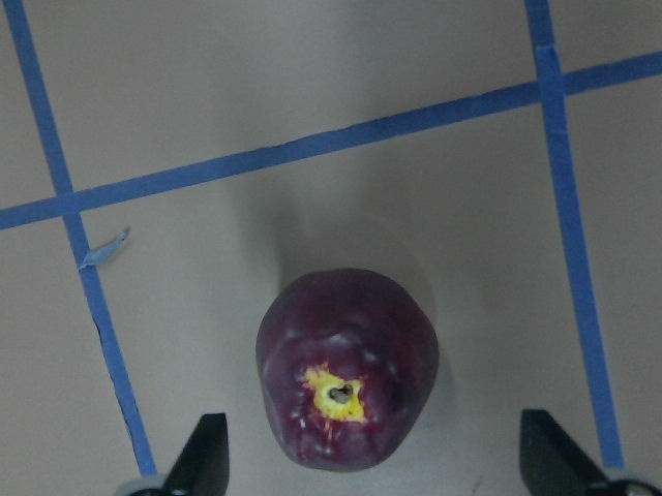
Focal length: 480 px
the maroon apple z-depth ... 176 millimeters
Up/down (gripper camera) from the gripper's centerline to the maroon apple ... Up
